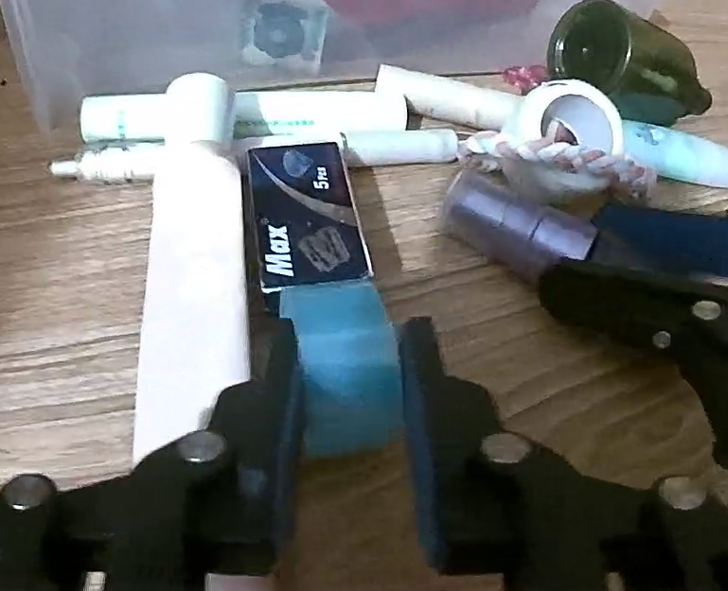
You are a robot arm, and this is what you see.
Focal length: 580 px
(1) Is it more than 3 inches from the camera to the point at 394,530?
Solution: Yes.
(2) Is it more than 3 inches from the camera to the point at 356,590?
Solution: Yes.
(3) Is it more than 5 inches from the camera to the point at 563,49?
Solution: Yes.
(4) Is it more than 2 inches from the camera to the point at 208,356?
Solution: Yes.
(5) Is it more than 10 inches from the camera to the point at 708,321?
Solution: No.
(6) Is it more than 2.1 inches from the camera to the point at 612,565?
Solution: Yes.
